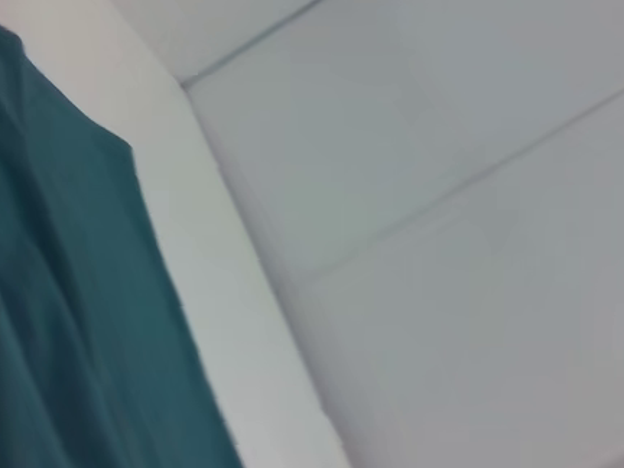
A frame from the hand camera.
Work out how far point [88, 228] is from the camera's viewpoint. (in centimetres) 58.6
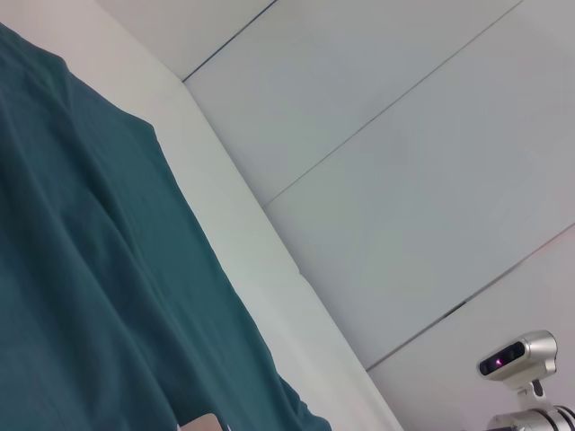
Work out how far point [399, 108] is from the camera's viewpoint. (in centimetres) 107.5
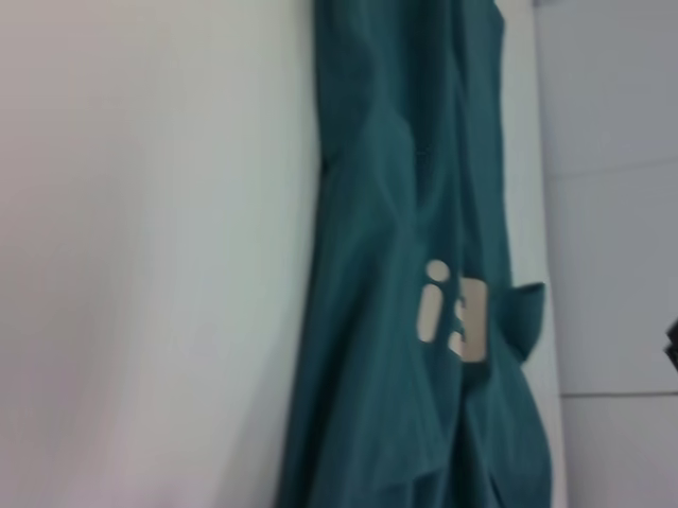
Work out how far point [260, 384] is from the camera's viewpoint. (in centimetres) 22.0
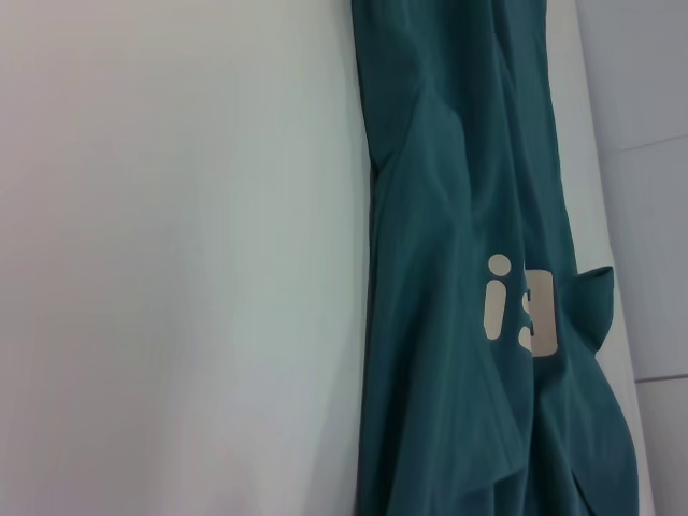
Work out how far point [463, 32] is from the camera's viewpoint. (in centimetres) 41.5
